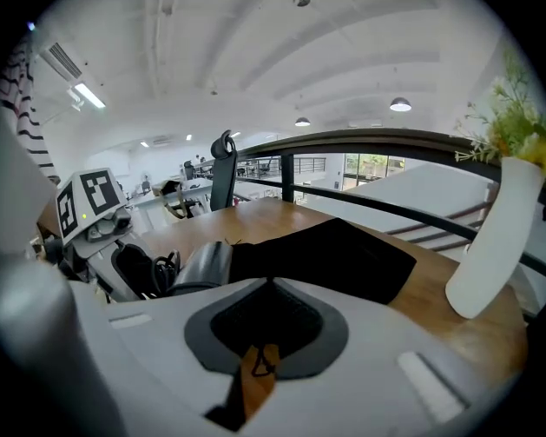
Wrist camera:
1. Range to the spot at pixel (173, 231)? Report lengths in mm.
409
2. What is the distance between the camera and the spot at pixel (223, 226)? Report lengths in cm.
43.7
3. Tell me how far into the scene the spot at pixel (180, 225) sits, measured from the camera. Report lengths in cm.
45.0
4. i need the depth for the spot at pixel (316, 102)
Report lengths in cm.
380.4
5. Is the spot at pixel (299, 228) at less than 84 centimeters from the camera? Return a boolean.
true
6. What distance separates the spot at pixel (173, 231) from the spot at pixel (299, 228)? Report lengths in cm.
44.2
